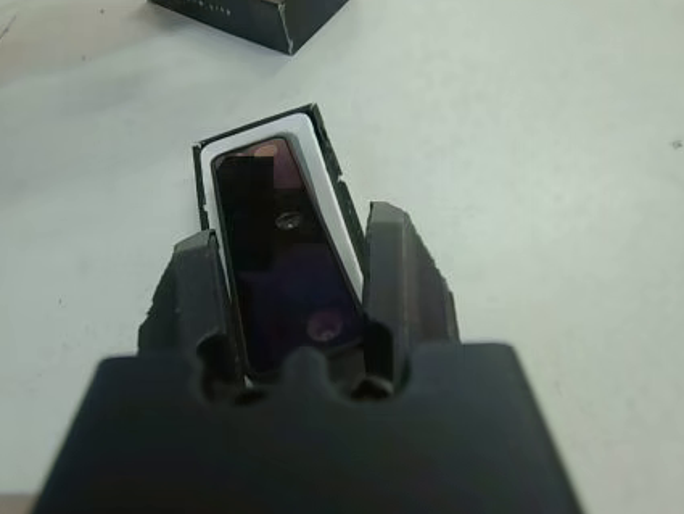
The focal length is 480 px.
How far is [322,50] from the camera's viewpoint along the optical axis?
214 mm

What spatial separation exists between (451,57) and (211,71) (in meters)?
0.108

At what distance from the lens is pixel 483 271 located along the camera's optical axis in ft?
0.497

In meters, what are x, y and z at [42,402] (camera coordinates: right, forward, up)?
(-0.096, 0.149, -0.046)

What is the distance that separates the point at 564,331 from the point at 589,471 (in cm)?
3.6

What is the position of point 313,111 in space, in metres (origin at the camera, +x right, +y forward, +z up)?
(-0.010, 0.168, 0.051)

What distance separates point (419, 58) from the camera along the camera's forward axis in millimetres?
203

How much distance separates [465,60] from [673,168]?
0.283ft

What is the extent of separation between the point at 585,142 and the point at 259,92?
13.0cm

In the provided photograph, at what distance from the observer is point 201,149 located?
167 mm

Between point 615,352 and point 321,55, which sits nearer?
point 615,352

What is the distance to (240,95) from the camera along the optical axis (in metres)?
0.207

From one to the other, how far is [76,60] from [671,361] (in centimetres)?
28.0

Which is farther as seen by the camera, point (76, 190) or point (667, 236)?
point (76, 190)

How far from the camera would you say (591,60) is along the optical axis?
0.190 meters

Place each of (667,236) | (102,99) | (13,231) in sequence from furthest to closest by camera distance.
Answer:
1. (102,99)
2. (13,231)
3. (667,236)

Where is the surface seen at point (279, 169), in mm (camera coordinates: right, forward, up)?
(-21, 155, 29)

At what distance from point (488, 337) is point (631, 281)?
0.149ft

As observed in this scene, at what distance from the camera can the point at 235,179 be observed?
0.155m

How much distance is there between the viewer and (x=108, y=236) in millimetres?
178

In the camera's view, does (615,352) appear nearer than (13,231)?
Yes

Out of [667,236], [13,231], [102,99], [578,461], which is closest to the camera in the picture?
[578,461]

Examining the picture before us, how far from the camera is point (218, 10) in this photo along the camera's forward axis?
22.3cm
